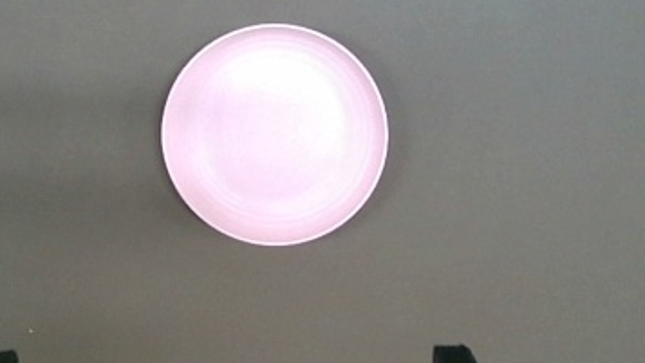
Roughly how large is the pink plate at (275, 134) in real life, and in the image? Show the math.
Physical span ~ 19.8 cm
Edges: (161, 134), (387, 134)
Span in pixels = 387 - 161 = 226 px
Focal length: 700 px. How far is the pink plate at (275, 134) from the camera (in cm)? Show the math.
Depth = focal length * physical span / span in pixels = 700 * 19.8 / 226 = 61.3 cm
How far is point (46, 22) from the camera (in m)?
0.625
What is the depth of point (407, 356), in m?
0.663
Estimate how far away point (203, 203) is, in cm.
63.1
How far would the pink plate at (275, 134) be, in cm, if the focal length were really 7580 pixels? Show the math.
Depth = focal length * physical span / span in pixels = 7580 * 19.8 / 226 = 664.1 cm
